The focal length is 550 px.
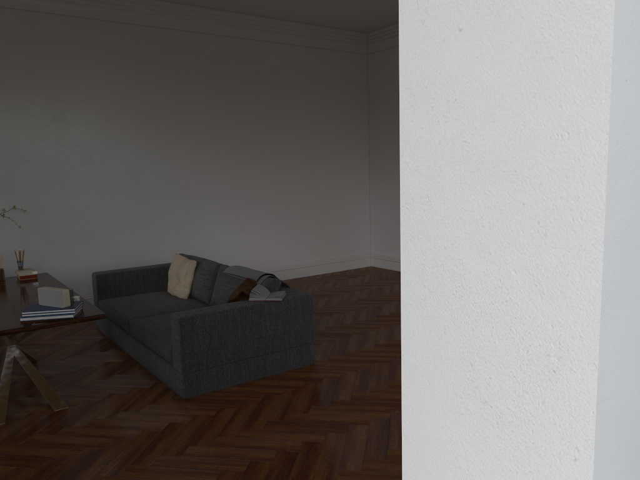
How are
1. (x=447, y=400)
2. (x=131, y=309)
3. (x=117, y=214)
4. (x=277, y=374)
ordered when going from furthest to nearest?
(x=117, y=214), (x=131, y=309), (x=277, y=374), (x=447, y=400)

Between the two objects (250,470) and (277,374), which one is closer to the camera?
(250,470)

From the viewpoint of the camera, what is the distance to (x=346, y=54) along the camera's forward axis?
361 inches

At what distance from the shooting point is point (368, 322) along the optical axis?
246 inches

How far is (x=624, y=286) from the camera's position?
48.2 inches

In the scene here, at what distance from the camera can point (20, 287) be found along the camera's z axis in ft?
16.3

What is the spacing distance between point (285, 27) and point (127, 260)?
4.21m

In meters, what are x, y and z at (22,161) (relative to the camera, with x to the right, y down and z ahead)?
(-3.53, -1.07, 6.57)

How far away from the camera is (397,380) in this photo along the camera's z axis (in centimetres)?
452

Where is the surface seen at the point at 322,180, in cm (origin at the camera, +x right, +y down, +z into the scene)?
(4, -117, 914)

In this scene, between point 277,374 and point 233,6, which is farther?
point 233,6

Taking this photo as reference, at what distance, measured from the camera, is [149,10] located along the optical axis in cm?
723

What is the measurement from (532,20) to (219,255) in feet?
25.5

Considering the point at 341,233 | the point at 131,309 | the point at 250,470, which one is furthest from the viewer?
the point at 341,233

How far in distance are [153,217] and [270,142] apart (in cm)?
216

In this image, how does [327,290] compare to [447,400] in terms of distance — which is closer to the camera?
[447,400]

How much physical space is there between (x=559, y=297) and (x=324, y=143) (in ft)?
28.5

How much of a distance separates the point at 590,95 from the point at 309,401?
383 centimetres

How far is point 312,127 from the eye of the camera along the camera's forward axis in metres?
8.93

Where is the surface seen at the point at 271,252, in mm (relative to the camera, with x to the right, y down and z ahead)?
(-762, 1, 8717)

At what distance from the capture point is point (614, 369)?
1.24 meters

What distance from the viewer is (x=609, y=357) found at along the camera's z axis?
48.0 inches

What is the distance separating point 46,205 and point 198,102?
8.05 feet
